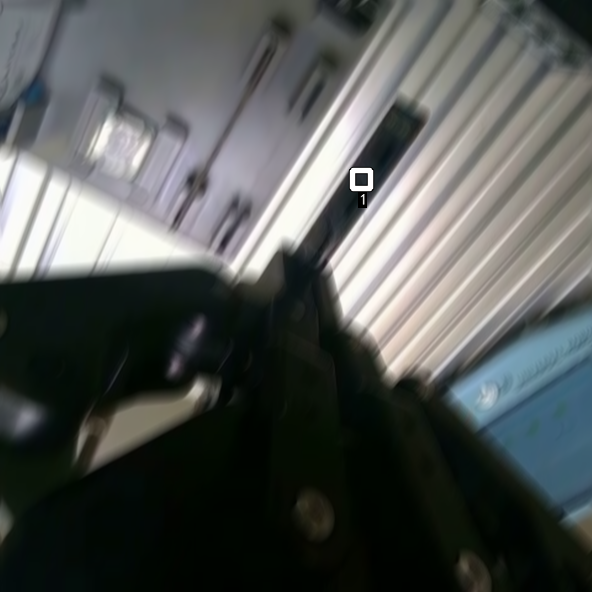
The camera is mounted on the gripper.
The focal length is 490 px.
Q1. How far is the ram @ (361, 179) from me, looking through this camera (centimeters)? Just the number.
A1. 14

